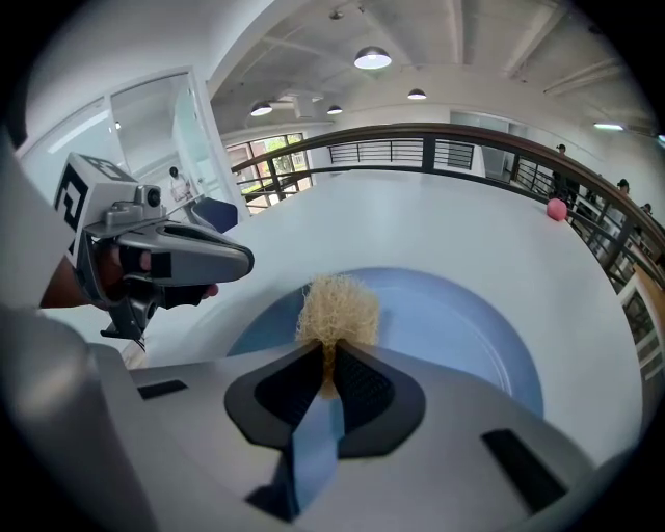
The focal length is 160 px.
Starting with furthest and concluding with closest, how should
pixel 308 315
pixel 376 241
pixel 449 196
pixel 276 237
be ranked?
pixel 449 196, pixel 276 237, pixel 376 241, pixel 308 315

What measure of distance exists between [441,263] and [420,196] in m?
0.293

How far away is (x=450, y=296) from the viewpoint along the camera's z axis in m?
0.134

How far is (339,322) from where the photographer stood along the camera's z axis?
111 mm

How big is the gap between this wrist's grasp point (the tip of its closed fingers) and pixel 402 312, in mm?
93

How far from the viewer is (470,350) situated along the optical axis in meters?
0.105

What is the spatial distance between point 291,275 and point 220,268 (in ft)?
0.421

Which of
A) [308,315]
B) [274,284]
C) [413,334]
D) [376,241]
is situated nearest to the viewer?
[308,315]

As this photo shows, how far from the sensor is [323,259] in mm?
249

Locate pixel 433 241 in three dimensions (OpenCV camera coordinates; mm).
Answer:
(174, -38, 243)

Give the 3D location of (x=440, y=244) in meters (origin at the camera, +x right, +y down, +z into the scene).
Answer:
(0.180, -0.032, 0.234)

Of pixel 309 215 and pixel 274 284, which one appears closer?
pixel 274 284

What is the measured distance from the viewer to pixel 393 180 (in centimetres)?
56.3

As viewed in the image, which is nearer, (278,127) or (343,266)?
(343,266)

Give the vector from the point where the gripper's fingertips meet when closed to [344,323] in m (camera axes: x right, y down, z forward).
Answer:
(0.015, -0.008, 0.005)

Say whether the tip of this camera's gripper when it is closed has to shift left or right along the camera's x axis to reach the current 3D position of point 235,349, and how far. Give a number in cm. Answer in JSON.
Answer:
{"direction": "left", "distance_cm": 7.8}

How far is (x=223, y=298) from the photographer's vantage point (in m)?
0.210

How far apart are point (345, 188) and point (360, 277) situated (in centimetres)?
46.4

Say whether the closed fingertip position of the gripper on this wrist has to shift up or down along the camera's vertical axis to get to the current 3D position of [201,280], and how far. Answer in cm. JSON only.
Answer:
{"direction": "up", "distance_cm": 4.1}

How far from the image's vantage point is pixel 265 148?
4.784 meters

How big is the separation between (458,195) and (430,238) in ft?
1.022

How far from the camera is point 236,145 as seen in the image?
13.315 ft

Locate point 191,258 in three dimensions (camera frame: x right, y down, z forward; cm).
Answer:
(-9.7, -0.4, 8.6)

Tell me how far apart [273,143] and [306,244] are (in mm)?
6784

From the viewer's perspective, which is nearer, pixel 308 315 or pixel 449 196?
pixel 308 315

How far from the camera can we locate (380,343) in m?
0.139

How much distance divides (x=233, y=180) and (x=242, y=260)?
236.2cm
